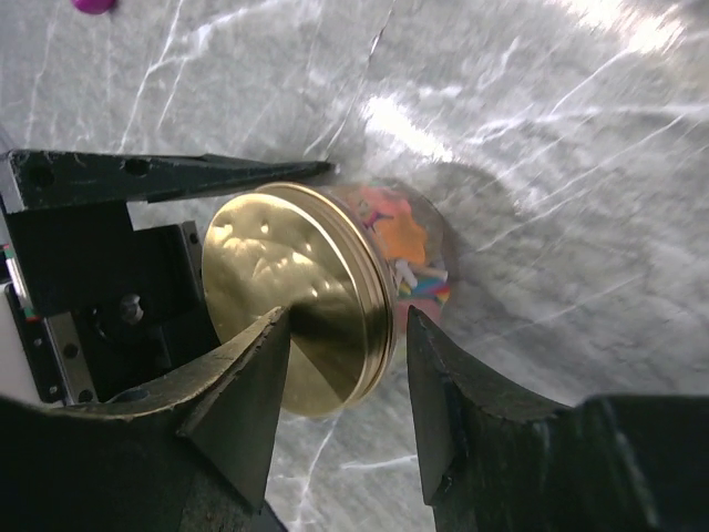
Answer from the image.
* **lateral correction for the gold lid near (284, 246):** Left.
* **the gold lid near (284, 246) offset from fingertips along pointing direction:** 0.013 metres.
